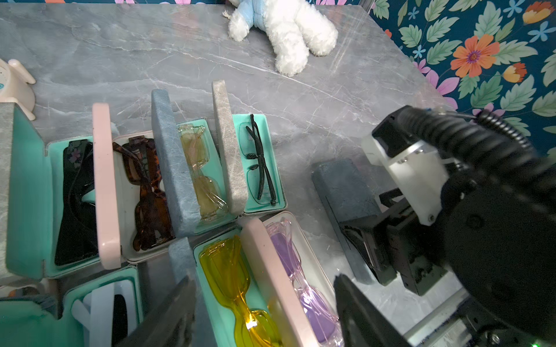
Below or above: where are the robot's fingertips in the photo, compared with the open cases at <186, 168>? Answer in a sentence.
In the photo, the robot's fingertips are below the open cases at <186, 168>.
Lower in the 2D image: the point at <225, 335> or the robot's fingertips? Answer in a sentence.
In the 2D image, the point at <225, 335> appears lower than the robot's fingertips.
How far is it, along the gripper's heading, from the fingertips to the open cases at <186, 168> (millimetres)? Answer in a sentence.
Depth-wise, along the approach, the open cases at <186, 168> lies in front of the fingers by 122 mm.
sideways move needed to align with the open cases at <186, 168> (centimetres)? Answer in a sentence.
Relative to the jaws, the side-to-side position of the open cases at <186, 168> is 8.7 cm left.
